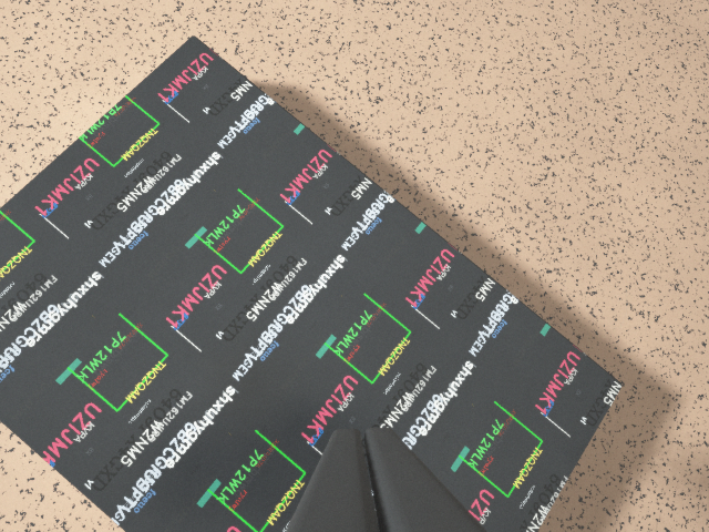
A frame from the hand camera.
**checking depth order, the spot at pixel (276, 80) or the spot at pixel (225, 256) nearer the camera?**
the spot at pixel (225, 256)

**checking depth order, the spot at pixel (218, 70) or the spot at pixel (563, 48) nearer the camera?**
the spot at pixel (218, 70)

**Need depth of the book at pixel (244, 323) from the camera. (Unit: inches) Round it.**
about 7 in

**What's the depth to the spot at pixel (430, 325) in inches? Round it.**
about 7 in

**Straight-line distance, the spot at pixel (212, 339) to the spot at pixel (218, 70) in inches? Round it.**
about 4 in

